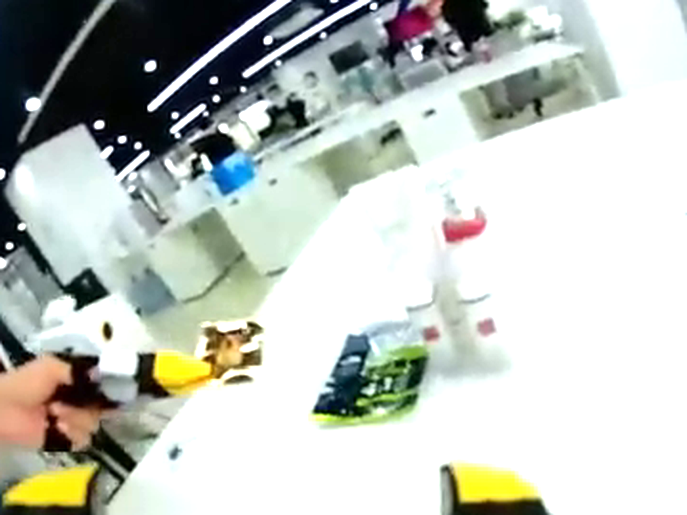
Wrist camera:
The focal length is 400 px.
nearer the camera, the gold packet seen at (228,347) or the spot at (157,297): the gold packet seen at (228,347)
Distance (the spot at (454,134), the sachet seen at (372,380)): 7 ft
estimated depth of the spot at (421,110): 7 ft
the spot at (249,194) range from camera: 9 ft
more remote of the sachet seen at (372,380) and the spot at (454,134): the spot at (454,134)
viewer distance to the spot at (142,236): 12 ft
